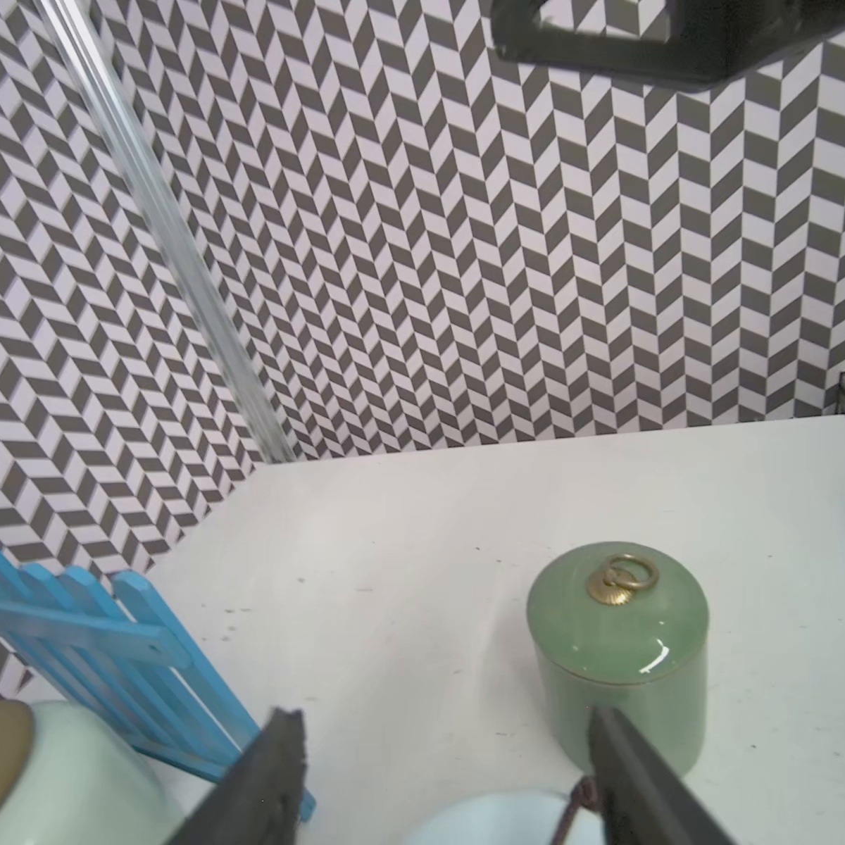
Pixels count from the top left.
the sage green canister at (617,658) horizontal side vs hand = right
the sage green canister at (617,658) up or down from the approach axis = down
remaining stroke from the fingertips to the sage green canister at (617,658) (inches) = 3
